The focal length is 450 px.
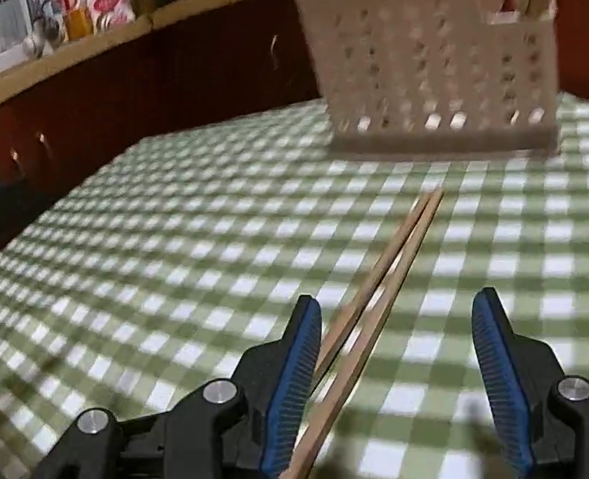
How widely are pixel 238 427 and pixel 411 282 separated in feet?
0.53

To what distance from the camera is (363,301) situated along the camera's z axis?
220 millimetres

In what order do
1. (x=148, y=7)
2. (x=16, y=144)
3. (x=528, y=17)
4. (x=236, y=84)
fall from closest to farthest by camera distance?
(x=528, y=17) < (x=16, y=144) < (x=236, y=84) < (x=148, y=7)

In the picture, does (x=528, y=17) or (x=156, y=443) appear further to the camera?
(x=528, y=17)

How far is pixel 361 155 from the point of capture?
35.3 centimetres

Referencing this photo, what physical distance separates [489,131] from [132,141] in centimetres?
80.5

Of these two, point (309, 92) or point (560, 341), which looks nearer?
point (560, 341)

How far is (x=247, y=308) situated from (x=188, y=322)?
38 millimetres

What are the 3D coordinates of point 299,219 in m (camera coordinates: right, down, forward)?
(0.004, -0.014, 0.311)

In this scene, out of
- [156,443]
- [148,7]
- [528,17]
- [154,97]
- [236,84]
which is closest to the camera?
[156,443]

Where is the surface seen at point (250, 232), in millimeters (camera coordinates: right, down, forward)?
(-32, -5, 318)

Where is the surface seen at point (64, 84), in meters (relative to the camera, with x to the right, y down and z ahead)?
(-0.466, -0.280, 0.746)

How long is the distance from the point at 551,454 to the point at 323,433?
114 mm

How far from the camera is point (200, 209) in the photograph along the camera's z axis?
374 mm

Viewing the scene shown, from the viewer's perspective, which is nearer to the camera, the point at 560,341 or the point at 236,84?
the point at 560,341

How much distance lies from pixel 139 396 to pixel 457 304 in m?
0.17

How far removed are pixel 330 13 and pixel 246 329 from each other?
8.72 inches

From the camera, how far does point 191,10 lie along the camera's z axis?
80.3cm

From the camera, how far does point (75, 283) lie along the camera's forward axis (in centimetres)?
33.4

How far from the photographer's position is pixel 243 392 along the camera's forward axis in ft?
0.28

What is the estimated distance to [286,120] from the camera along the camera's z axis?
50.2 cm

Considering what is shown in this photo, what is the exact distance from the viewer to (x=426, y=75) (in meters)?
0.28

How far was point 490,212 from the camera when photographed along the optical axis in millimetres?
249
